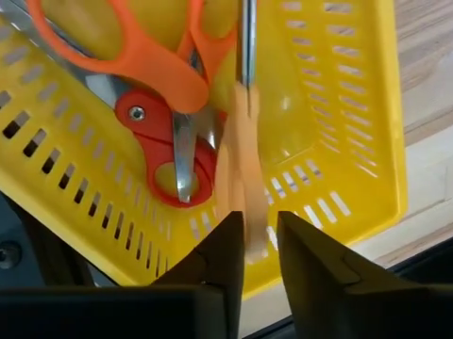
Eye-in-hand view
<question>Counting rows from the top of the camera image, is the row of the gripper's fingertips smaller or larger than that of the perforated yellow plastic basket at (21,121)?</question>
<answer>The row number is larger for the gripper's fingertips.</answer>
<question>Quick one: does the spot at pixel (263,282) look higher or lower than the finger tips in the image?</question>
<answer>In the image, the spot at pixel (263,282) appears lower than the finger tips.</answer>
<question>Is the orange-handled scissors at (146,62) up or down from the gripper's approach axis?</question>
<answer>You'd move up.</answer>
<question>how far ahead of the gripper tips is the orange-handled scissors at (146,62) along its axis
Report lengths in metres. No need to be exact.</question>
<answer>0.03 m ahead.</answer>
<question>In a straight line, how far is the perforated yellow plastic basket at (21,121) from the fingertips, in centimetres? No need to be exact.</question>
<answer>9 cm.</answer>
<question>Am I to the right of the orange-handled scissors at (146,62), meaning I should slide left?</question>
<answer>Yes.</answer>
